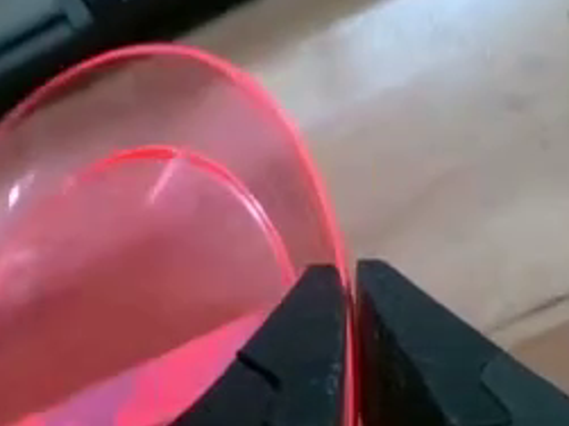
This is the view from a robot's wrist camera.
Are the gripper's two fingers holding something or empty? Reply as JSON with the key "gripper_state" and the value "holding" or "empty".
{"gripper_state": "holding"}
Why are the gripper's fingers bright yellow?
The gripper's fingers aren't yellow; they are black.
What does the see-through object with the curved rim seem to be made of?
Clear tinted plastic
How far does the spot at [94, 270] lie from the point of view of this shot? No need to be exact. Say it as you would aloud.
eighteen centimetres
